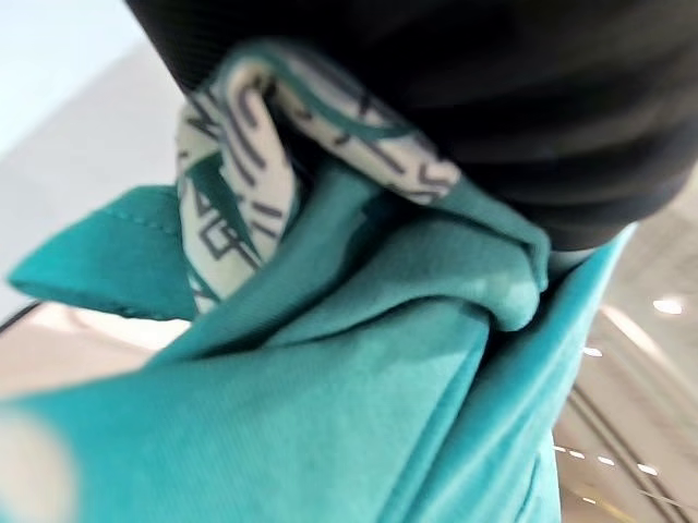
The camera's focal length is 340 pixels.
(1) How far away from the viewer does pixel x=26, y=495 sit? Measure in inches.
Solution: Roughly 2.2in.
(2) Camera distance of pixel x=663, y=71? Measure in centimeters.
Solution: Roughly 4.8cm.
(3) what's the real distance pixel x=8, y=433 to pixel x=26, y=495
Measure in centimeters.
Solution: Roughly 1.1cm.
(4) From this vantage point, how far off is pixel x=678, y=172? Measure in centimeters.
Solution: Roughly 6.4cm.
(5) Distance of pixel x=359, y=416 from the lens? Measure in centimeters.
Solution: Roughly 6.2cm.
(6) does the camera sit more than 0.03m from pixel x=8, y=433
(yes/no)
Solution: Yes.
